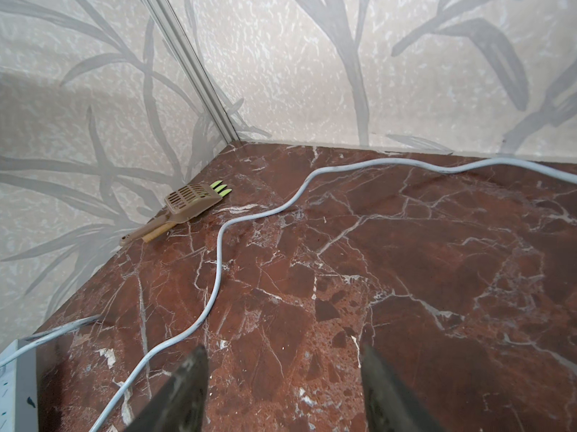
1. The grey-blue power strip at (7, 385) closer than 20 cm to the lens? Reply YES or NO.
NO
2. The brown scoop at (183, 210) closer than 19 cm to the lens? Reply YES or NO.
NO
3. The spot at pixel (378, 103) closer than 90 cm to the lens? Reply YES or NO.
YES
